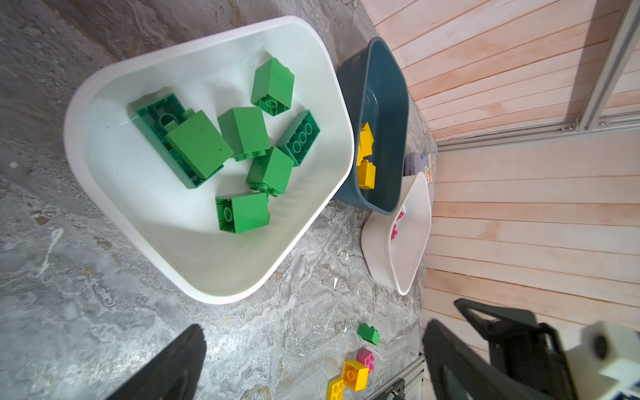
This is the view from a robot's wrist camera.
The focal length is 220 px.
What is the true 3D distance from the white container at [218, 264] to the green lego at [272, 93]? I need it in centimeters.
~16.8 centimeters
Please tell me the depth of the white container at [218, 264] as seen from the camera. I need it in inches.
~8.3 inches
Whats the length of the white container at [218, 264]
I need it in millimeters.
~250 millimeters
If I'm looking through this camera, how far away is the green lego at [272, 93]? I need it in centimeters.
~23.1 centimeters
